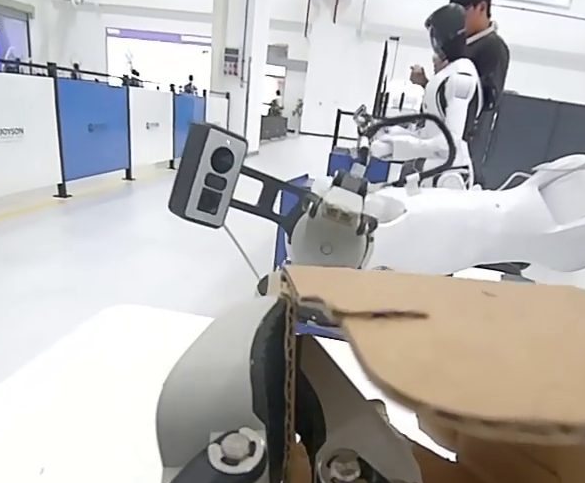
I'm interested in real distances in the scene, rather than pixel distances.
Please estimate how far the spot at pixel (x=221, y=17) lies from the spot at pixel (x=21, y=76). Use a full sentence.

From the spot at pixel (x=221, y=17) to the spot at pixel (x=21, y=76) it is 140.2 inches.

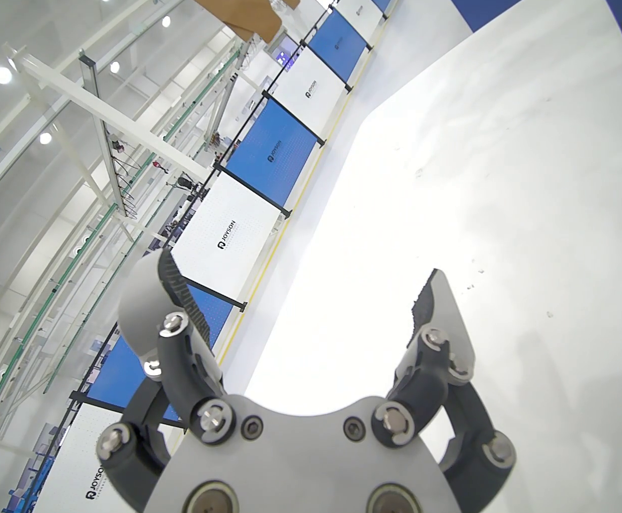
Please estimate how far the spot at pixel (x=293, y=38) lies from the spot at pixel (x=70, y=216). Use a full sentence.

From the spot at pixel (x=293, y=38) to the spot at pixel (x=70, y=216) it is 237.6 inches.

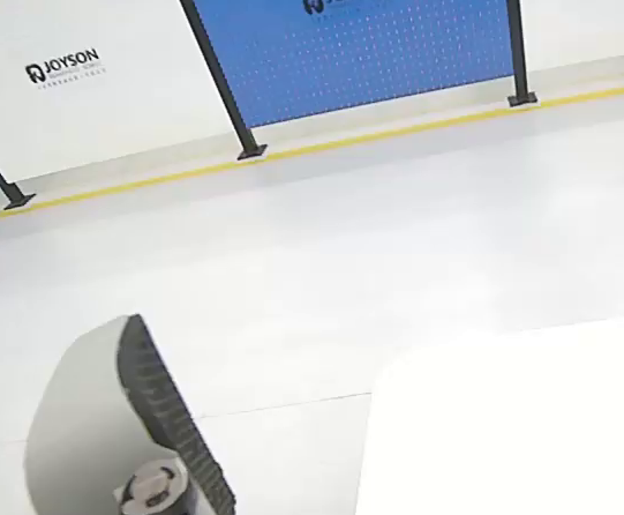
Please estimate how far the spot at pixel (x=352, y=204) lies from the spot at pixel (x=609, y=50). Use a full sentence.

From the spot at pixel (x=352, y=204) to the spot at pixel (x=609, y=50) it is 58.2 inches.

